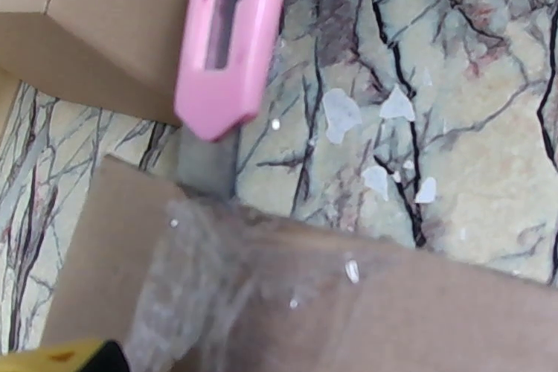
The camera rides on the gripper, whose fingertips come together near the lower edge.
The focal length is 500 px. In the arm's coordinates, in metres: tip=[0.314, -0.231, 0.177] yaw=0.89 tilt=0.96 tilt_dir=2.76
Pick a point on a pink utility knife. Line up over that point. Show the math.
Pink utility knife: pixel (228, 39)
Where the gripper would land: (315, 358)
Error right in the picture ≈ -0.019 m
Error up in the picture ≈ 0.074 m
Picture right, in the arm's axes = (cos(yaw), sin(yaw)) = (cos(0.89), sin(0.89)) = (0.629, 0.777)
Picture up, in the arm's axes = (-sin(yaw), cos(yaw)) = (-0.777, 0.629)
Move = error right × picture right + error up × picture up = -0.019 × (0.629, 0.777) + 0.074 × (-0.777, 0.629) = (-0.069, 0.032) m
Target = tip + move = (0.314, -0.231) + (-0.069, 0.032) = (0.245, -0.199) m
Distance to move = √((-0.069)² + 0.032²) = 0.076 m
Lined up before the move (within 0.02 m)? 0.076 ≥ 0.02, so no
